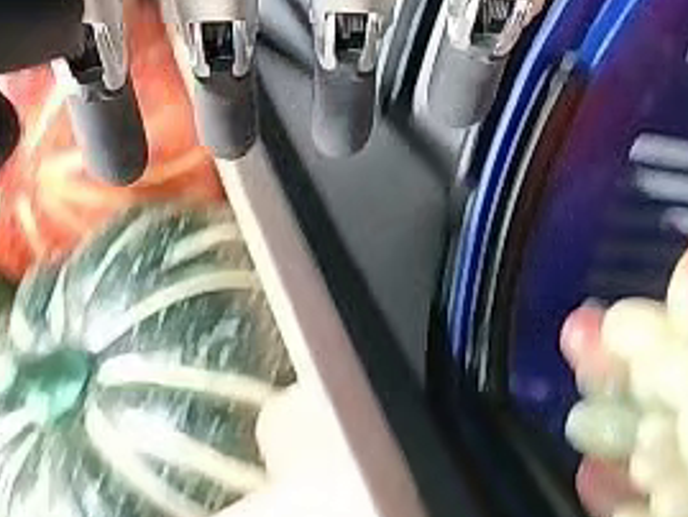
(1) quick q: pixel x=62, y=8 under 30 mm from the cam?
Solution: No.
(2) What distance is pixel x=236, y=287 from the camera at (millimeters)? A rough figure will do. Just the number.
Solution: 367
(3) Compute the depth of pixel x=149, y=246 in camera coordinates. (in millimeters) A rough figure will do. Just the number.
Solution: 380
